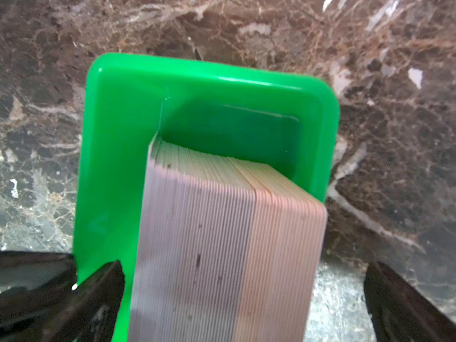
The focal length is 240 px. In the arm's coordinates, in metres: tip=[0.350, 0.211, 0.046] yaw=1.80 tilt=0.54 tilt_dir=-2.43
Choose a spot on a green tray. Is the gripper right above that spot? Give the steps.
Green tray: at (257, 115)
Where the gripper would land: (239, 276)
Gap right in the picture ≈ 0.002 m
Gap up in the picture ≈ 0.060 m
Picture right, in the arm's axes = (cos(yaw), sin(yaw)) = (cos(1.80), sin(1.80)) = (-0.227, 0.974)
Picture up, in the arm's axes = (-sin(yaw), cos(yaw)) = (-0.974, -0.227)
Move = gap right * picture right + gap up * picture up = 0.002 * (-0.227, 0.974) + 0.060 * (-0.974, -0.227) = (-0.059, -0.012) m
Goal = tip + move = (0.350, 0.211) + (-0.059, -0.012) = (0.291, 0.199) m
Distance to move = sqrt((-0.059)^2 + (-0.012)^2) = 0.060 m
Lined up (within 0.02 m)? 0.060 >= 0.02, so no
